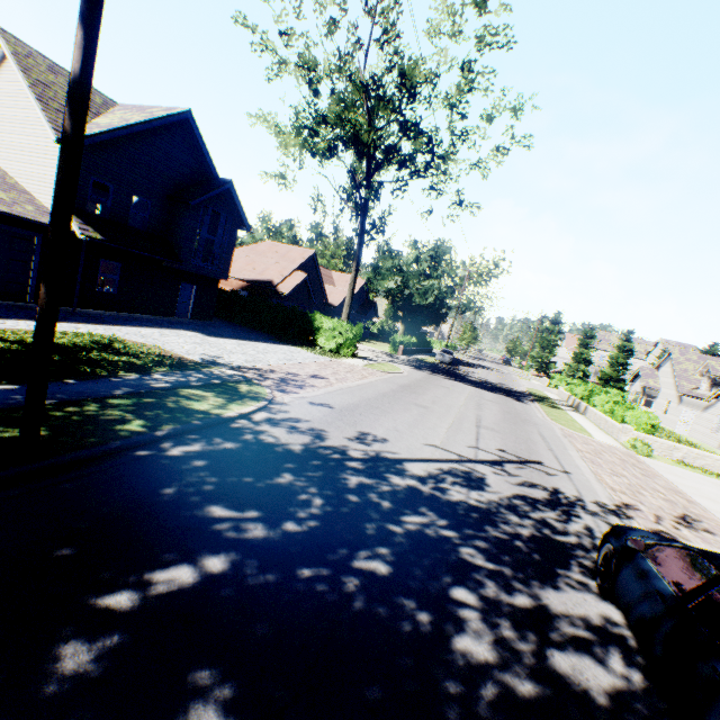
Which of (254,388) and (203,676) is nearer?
(203,676)

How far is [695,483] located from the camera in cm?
1415

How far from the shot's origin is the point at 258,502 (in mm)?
5469

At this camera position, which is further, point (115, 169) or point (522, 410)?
point (522, 410)

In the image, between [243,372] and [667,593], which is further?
[243,372]

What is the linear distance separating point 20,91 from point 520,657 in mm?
25778

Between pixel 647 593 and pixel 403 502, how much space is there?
352 centimetres

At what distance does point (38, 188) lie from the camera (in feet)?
52.0

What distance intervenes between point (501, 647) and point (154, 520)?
14.2ft

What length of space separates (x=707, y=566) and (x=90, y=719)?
572 centimetres

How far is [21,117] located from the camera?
52.9 ft

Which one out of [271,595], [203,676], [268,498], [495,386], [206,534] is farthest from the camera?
[495,386]

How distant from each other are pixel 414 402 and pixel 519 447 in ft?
15.1

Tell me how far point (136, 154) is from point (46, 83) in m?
4.15

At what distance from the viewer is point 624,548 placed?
5.06 meters

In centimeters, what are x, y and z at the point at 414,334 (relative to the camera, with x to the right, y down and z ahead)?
(814, -378, 5372)

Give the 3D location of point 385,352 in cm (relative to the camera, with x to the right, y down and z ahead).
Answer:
(253, -73, 3603)

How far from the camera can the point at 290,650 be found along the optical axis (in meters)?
3.31

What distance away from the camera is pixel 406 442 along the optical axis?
998cm

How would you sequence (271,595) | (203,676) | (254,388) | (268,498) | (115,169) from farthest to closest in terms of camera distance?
1. (115,169)
2. (254,388)
3. (268,498)
4. (271,595)
5. (203,676)

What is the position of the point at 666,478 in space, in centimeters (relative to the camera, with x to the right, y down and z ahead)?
(1164, 451, 1367)

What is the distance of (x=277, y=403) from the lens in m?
10.5

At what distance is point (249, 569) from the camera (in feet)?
13.5
